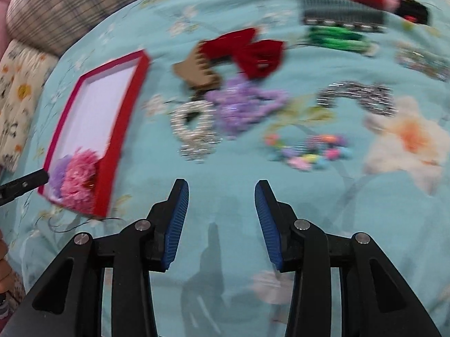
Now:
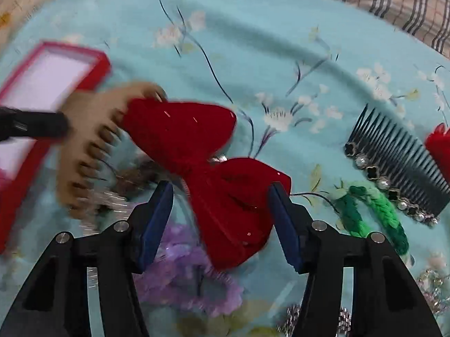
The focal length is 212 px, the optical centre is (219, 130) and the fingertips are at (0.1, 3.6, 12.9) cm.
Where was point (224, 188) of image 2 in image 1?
[252, 51]
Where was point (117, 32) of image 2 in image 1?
[141, 42]
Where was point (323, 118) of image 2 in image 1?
[283, 17]
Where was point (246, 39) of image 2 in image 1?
[226, 6]
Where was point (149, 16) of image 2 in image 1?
[158, 24]
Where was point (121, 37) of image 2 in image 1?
[146, 43]
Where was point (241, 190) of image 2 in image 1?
[256, 50]
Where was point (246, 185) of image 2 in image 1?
[261, 48]
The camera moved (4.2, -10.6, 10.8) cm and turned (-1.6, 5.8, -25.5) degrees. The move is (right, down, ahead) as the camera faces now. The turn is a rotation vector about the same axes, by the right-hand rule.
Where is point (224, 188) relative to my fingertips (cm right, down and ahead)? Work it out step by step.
Same point in image 1: (252, 51)
Lens distortion: small
Without the rotation = (252, 51) rotated by (1.6, -5.8, 25.5) degrees = (263, 63)
Disparity in y = 63 − 188 = -125 px
Pixels from centre = 63 − 130 = -67 px
Depth = (focal length × move down − pixels from centre × move ahead) ÷ disparity = (212 × (-10.6) − (-67) × 10.8) ÷ (-125) = (-2247.2 − (-723.6)) ÷ (-125) = -1523.6 ÷ (-125) = 12.2 cm
Right of the camera ≈ 0.3 cm
Down from the camera ≈ 3.5 cm
Offset = (right, down, depth) − fingertips = (0.3, 3.5, 12.2) − (0.1, 3.6, 12.9) = (0.2, -0.1, -0.7) cm
Between the fingers? yes
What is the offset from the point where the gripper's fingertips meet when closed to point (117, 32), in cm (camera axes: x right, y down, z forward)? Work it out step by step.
Same point in image 1: (141, 42)
Lens distortion: too large to triangulate
Depth ≈ 24.5 cm
Right of the camera ≈ -14.0 cm
Down from the camera ≈ -13.5 cm
Offset = (right, down, depth) − fingertips = (-14.0, -13.5, 24.5) − (0.1, 3.6, 12.9) = (-14.1, -17.1, 11.6) cm
Between the fingers? no
